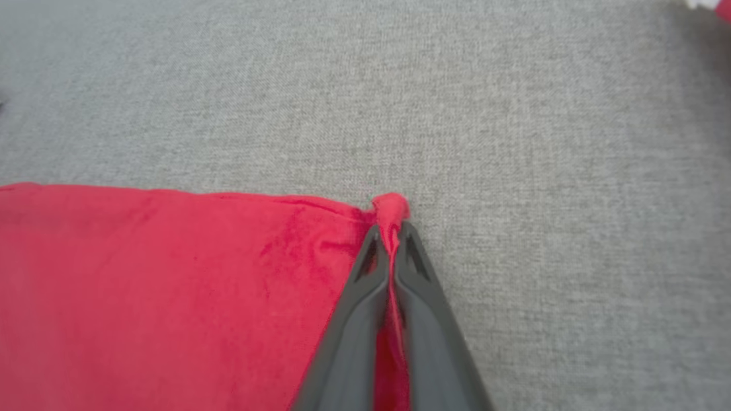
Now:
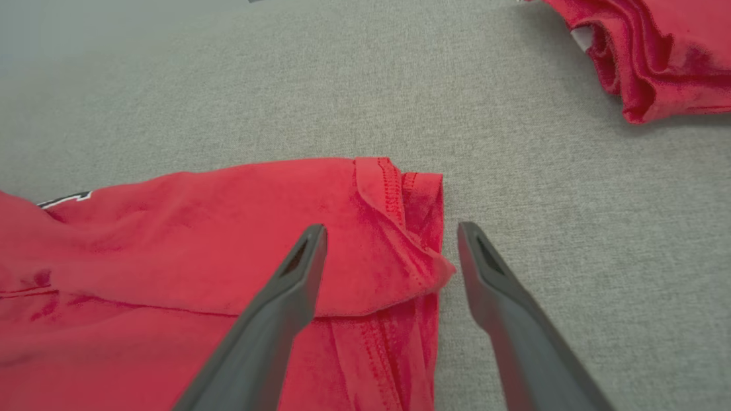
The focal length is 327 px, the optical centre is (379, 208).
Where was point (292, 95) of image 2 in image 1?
[214, 176]
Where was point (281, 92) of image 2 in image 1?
[199, 164]
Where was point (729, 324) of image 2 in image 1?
out of view
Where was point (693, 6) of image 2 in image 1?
out of view
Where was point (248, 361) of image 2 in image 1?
on the gripper
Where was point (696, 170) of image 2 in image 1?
out of view
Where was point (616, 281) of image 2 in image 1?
out of view
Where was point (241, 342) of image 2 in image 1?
on the gripper
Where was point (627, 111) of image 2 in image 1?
out of view
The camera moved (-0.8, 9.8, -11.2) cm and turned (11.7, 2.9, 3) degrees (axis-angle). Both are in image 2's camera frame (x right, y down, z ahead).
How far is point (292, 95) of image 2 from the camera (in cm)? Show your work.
Same point in image 1: (214, 176)
Lens distortion: small
Without the rotation = (214, 176) rotated by (-11.7, -2.9, -3) degrees = (192, 252)
Parallax in y = 252 - 95 = 157 px
Pixels from centre = 252 - 208 = 44 px
Depth = (focal length × move down - pixels from centre × move ahead) / parallax = (327 × 9.8 - 44 × (-11.2)) / 157 = (3204.6 - (-492.8)) / 157 = 3697.4 / 157 = 23.6 cm
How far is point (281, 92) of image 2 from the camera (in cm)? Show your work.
Same point in image 1: (199, 164)
Lens distortion: small
Without the rotation = (199, 164) rotated by (-11.7, -2.9, -3) degrees = (177, 241)
Parallax in y = 241 - 92 = 149 px
Pixels from centre = 241 - 208 = 33 px
Depth = (focal length × move down - pixels from centre × move ahead) / parallax = (327 × 9.8 - 33 × (-11.2)) / 149 = (3204.6 - (-369.6)) / 149 = 3574.2 / 149 = 24.0 cm
